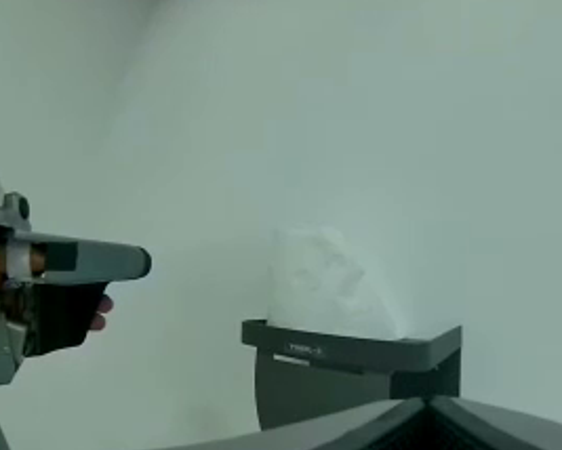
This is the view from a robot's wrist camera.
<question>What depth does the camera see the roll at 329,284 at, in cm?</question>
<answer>30.8 cm</answer>
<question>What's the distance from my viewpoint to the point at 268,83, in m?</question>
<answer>0.516 m</answer>
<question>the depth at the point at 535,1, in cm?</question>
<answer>25.2 cm</answer>
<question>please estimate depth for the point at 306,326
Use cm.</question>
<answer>29.8 cm</answer>
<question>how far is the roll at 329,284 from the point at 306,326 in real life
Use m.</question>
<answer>0.046 m</answer>
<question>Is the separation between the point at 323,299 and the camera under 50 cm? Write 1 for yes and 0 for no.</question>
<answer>1</answer>
